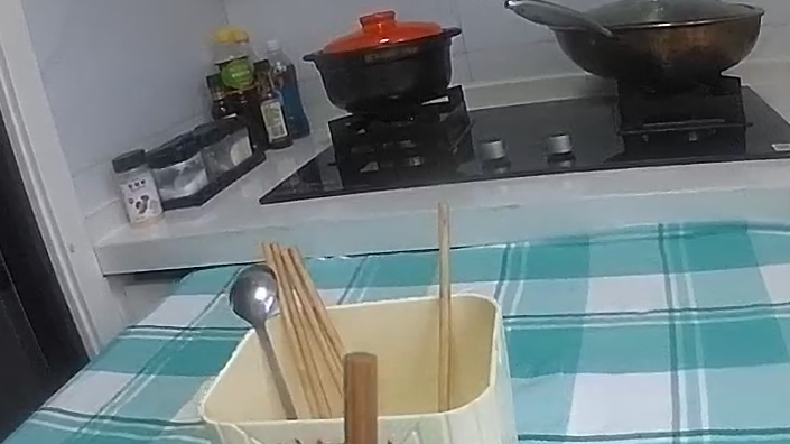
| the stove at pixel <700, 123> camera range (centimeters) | 82.4 |
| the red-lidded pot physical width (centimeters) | 21.2 |
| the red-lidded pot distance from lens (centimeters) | 96.2 |
